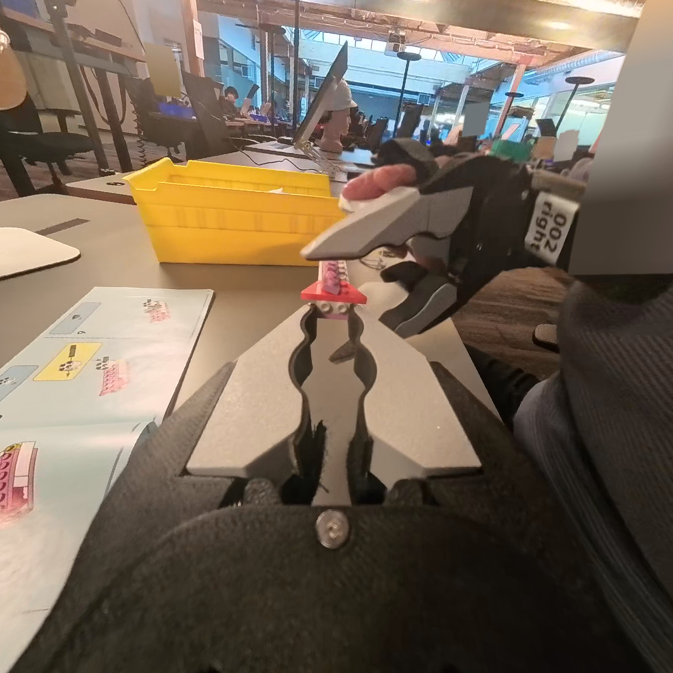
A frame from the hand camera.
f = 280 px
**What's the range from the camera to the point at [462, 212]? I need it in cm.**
16.1 cm

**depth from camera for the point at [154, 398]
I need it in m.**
0.205 m

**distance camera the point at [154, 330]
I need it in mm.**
268 mm

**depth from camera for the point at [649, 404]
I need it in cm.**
16.3 cm

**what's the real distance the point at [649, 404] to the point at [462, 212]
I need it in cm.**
15.5 cm

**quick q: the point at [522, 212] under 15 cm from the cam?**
No

